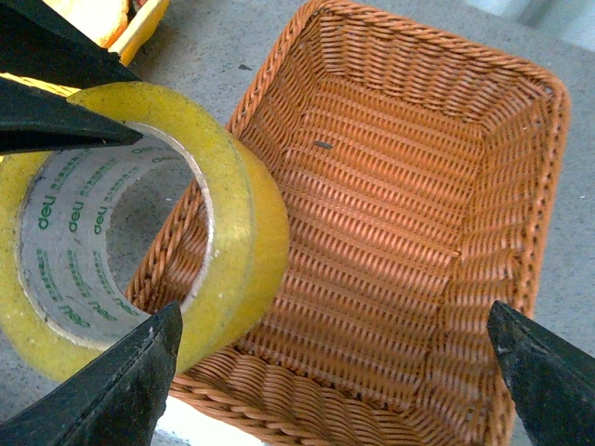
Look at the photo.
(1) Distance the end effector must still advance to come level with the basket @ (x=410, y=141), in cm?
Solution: 25.9 cm.
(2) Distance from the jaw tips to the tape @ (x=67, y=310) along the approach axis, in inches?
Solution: 1.2 in.
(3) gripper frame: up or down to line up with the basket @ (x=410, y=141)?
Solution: Down.
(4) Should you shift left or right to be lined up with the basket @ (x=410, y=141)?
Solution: Right.
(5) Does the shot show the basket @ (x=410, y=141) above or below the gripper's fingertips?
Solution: Above.
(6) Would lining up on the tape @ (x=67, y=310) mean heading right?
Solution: No.
